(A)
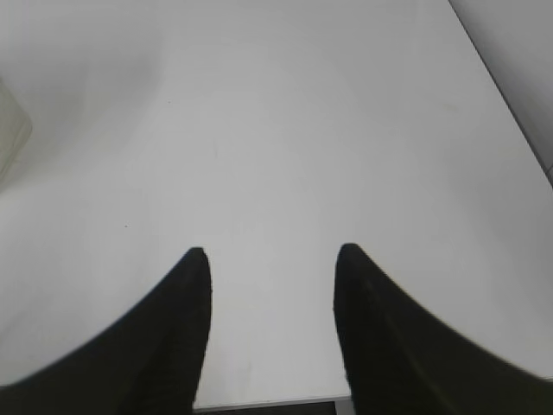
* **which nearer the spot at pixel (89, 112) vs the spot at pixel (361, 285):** spot at pixel (361, 285)
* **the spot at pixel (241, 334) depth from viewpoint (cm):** 33
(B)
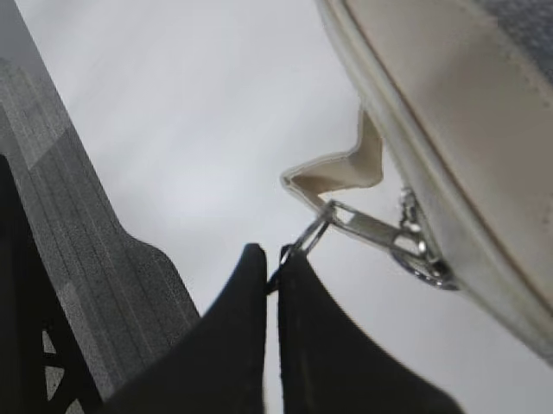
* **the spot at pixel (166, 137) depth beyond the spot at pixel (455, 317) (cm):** 13
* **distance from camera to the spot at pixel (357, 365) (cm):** 7
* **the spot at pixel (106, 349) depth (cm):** 109
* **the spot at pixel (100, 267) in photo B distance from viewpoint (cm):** 118
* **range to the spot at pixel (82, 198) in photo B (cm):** 129
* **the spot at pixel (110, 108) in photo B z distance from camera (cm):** 37
